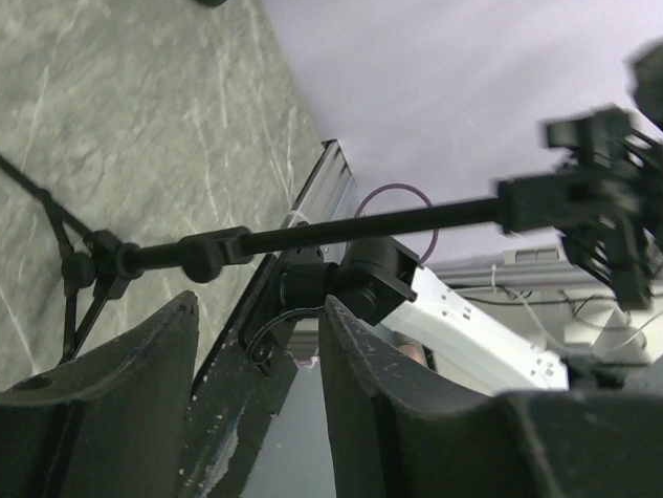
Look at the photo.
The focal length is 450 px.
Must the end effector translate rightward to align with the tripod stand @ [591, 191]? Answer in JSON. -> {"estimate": true}
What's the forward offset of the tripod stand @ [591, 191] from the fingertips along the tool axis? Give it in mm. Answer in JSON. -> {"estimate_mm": 33}
